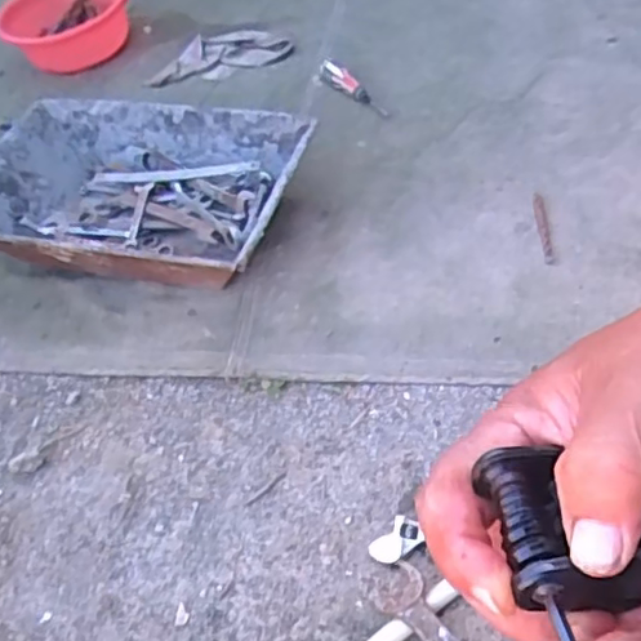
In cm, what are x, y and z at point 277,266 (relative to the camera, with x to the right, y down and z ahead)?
(-5.5, -7.0, 100.9)

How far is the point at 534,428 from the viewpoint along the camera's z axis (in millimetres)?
234

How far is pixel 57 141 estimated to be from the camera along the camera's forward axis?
116.5 cm

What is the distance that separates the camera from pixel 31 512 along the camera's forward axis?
836 millimetres

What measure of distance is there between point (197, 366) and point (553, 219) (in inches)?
19.80

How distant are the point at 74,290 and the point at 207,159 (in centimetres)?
27.1

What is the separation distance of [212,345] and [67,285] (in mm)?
242

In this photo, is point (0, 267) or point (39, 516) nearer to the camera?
point (39, 516)

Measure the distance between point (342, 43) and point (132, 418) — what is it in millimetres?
772

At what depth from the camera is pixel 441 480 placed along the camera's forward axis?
23.3 centimetres

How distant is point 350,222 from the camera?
3.492 ft

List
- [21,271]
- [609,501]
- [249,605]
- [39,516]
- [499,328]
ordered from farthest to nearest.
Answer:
[21,271] > [499,328] > [39,516] > [249,605] > [609,501]

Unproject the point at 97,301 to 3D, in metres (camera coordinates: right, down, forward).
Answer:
(-0.293, -0.023, 1.012)

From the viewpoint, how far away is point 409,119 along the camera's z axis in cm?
119.1

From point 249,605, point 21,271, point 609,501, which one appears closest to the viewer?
point 609,501

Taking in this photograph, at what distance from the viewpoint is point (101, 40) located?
1.375 metres

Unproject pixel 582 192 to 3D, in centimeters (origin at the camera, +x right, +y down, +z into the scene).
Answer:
(35.9, -17.3, 102.1)

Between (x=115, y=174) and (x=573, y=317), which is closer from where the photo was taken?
(x=573, y=317)

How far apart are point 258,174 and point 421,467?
0.505 m

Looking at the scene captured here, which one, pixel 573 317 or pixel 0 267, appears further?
pixel 0 267

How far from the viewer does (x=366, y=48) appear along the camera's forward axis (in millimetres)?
1310

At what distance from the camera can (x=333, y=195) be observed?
3.552ft

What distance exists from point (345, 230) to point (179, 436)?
14.60 inches
